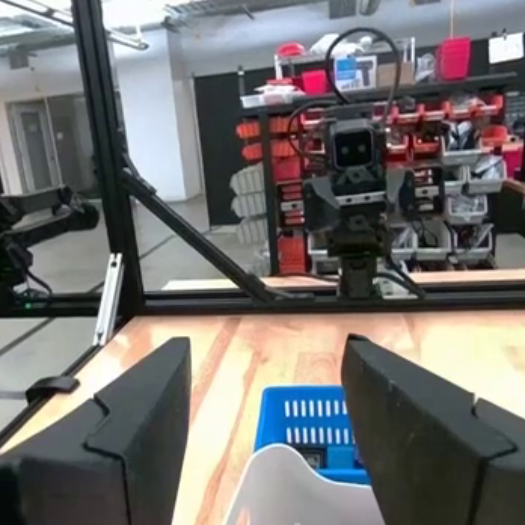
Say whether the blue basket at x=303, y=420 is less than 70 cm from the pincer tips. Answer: Yes
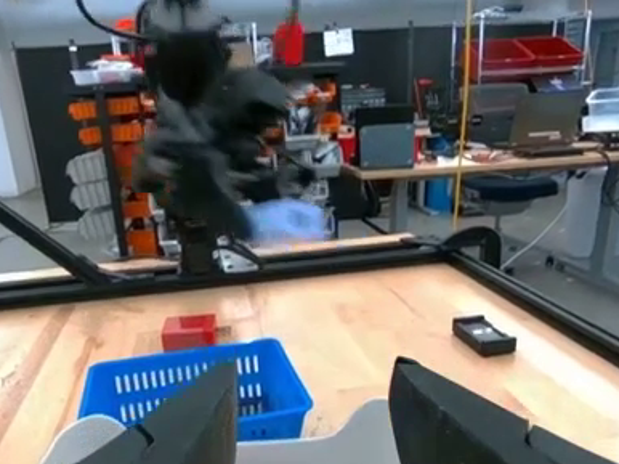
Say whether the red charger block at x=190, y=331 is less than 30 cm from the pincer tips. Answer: No
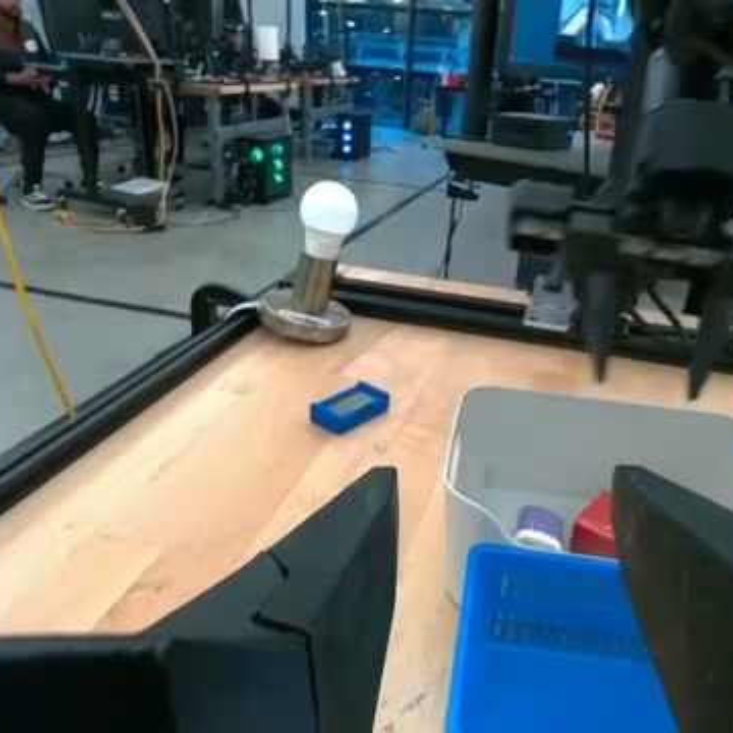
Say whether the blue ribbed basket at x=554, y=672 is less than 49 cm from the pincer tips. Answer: Yes
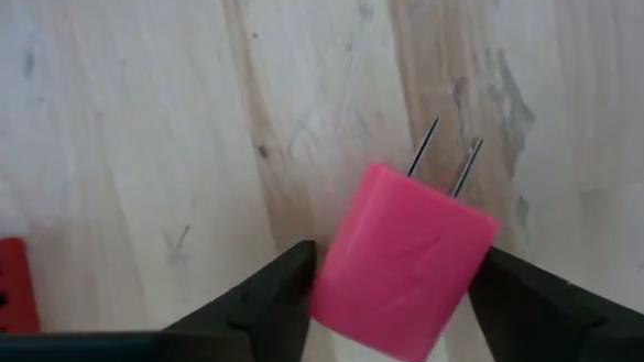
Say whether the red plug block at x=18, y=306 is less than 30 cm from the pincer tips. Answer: Yes
